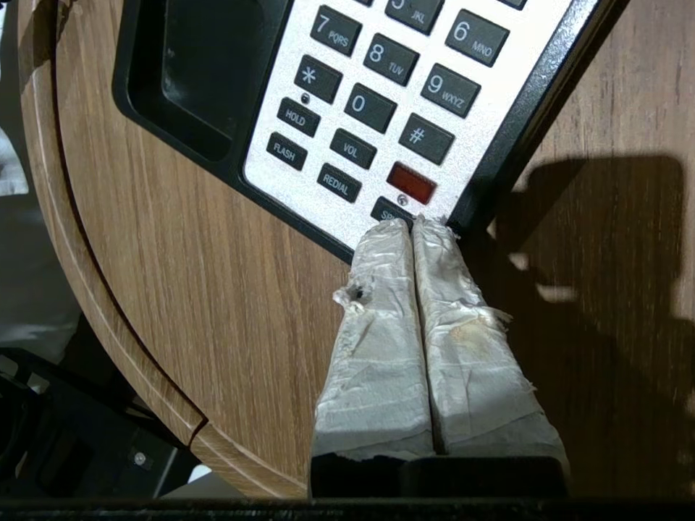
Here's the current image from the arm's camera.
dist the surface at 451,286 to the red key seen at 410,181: 2 inches.
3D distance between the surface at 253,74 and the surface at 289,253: 3 inches.
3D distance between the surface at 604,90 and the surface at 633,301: 3 inches.
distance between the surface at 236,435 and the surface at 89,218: 6 inches.
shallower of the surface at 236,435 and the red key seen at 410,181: The red key seen at 410,181.
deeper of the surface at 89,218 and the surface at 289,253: The surface at 89,218.
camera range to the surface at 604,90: 6 inches.
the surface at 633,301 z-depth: 6 inches.
